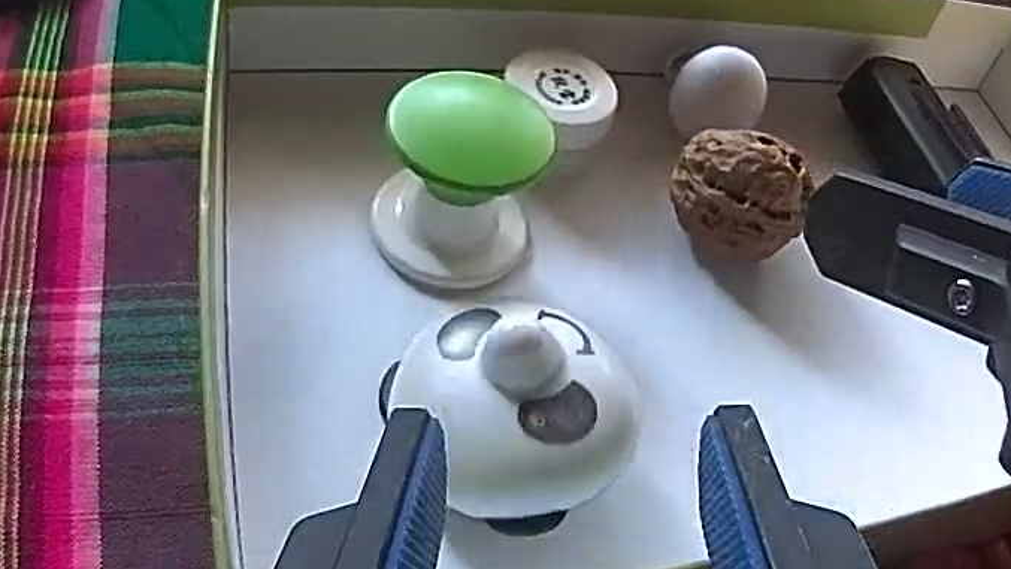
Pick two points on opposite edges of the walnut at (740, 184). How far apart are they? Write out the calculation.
Actual span ≈ 2.7 cm
Edges: (723, 253), (754, 131)
Span in the image = √((754 − 723)² + (253 − 131)²) = 126 px
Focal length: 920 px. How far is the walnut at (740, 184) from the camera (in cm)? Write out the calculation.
Depth = focal length × actual span ÷ span in the image = 920 × 2.7 ÷ 126 = 19.7 cm
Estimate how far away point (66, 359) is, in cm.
15.3
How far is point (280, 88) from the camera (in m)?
0.212
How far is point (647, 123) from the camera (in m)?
0.235
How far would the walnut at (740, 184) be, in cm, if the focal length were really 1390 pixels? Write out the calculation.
Depth = focal length × actual span ÷ span in the image = 1390 × 2.7 ÷ 126 = 29.8 cm
